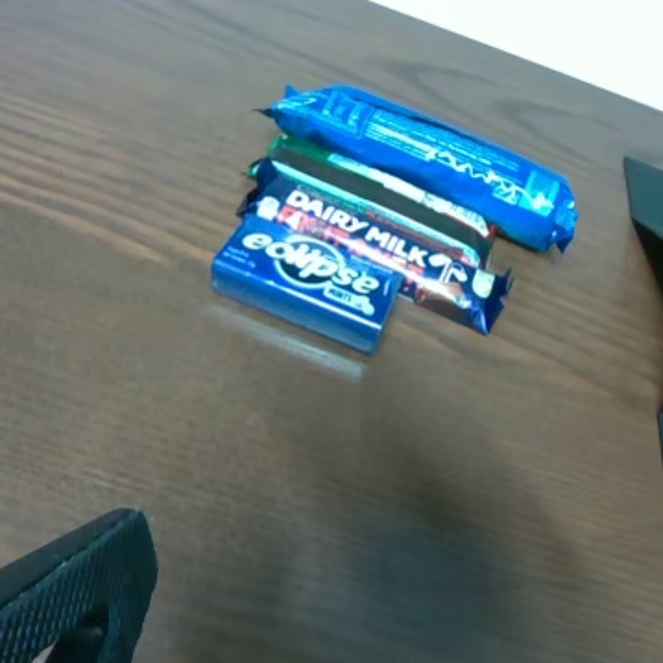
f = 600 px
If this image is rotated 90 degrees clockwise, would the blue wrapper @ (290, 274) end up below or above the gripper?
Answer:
Above.
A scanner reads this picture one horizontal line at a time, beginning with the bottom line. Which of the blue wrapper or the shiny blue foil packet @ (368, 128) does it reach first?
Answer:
The blue wrapper.
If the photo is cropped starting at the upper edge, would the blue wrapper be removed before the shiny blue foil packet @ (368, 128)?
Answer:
No.
